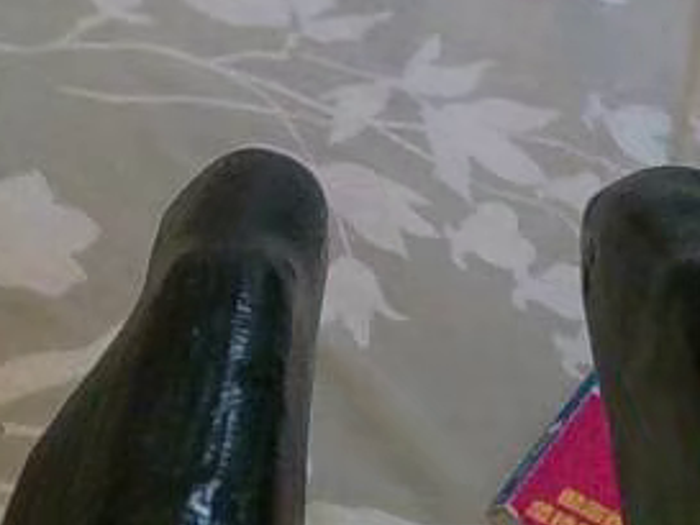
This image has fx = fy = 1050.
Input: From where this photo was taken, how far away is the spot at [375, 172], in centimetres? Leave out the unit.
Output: 36.3
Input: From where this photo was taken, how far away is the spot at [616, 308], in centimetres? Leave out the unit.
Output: 8.8
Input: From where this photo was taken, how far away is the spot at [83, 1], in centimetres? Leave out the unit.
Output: 36.5
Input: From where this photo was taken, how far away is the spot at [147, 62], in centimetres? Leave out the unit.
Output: 36.0
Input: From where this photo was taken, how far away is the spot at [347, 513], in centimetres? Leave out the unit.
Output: 30.3
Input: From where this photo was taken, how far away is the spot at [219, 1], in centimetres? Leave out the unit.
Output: 38.2
